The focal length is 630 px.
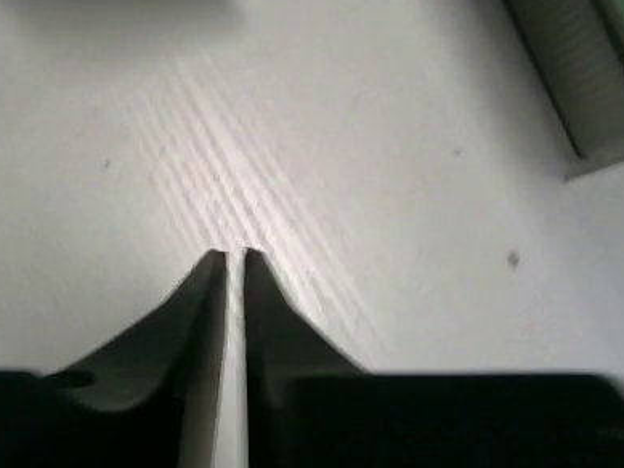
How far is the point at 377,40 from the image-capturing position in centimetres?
29.6

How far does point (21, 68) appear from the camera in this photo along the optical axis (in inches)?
10.22

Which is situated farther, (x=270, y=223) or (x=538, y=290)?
(x=538, y=290)

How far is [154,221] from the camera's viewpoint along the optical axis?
0.264 meters

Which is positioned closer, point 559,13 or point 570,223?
point 559,13

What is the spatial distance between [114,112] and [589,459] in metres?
0.261

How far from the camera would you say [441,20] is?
304 millimetres

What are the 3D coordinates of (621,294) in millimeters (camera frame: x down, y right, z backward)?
(28, 144, -307)

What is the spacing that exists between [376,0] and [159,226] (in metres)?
0.149

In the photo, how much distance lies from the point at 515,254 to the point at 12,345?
22.3 centimetres

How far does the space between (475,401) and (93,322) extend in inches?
9.54

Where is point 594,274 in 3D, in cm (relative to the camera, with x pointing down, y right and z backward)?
(1.9, 13.1, -30.5)

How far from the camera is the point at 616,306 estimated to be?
30.5 centimetres

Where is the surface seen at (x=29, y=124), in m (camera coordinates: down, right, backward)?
(-0.047, -0.121, -0.258)

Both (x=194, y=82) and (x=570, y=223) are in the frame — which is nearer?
(x=194, y=82)

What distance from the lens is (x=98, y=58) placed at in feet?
0.876

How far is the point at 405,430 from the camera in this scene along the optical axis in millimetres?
33

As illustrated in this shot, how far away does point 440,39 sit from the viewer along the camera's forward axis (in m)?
0.303

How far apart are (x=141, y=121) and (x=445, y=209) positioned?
0.467ft

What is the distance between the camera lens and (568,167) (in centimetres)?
30.9
